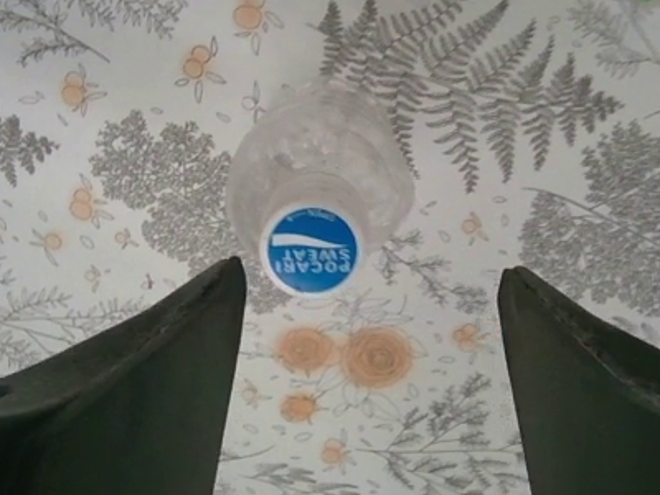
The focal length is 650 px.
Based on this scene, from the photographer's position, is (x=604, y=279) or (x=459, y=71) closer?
(x=459, y=71)

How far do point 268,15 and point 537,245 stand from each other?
0.185 m

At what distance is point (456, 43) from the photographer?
0.309 meters

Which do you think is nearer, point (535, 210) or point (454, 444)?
point (535, 210)

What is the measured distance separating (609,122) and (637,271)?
0.288 feet

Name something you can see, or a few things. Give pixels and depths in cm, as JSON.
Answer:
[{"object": "colourless bottle", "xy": [317, 169], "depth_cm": 19.6}, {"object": "blue cap", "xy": [311, 248], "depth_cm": 17.4}]

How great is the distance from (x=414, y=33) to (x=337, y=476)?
0.866ft

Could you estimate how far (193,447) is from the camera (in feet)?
0.377

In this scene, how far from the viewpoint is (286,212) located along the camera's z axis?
0.565 ft

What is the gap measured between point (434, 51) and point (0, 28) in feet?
0.687

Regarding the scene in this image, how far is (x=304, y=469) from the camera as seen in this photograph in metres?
0.405

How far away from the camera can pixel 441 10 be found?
303 mm

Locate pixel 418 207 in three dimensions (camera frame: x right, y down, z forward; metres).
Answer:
(0.047, -0.022, 0.341)

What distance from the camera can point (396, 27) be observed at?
12.08 inches

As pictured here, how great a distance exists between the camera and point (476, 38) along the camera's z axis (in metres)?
0.308

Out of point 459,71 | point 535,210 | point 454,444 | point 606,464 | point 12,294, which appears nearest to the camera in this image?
point 606,464

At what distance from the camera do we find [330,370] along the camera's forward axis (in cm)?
37.9

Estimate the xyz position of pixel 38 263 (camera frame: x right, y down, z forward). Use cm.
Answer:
(-15.5, 0.8, 35.9)
